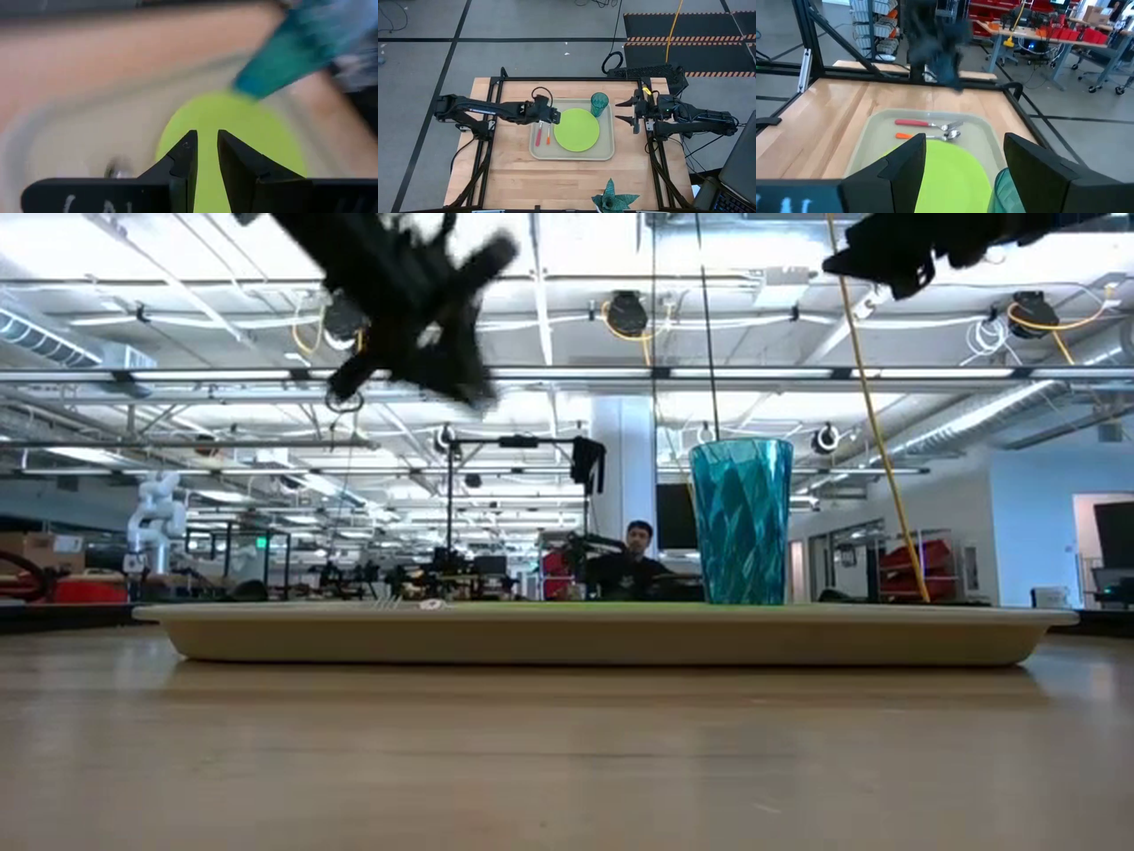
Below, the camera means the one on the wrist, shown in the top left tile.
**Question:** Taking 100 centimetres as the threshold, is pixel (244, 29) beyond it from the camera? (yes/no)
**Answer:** no

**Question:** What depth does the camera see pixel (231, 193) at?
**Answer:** Its depth is about 8.2 centimetres.

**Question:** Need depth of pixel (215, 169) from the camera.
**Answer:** The depth is 27.0 centimetres.

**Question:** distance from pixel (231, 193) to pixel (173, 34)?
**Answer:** 32.5 centimetres

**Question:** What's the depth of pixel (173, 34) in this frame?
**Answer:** I'd say 35.2 centimetres.

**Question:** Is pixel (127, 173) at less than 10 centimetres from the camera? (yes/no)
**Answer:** no

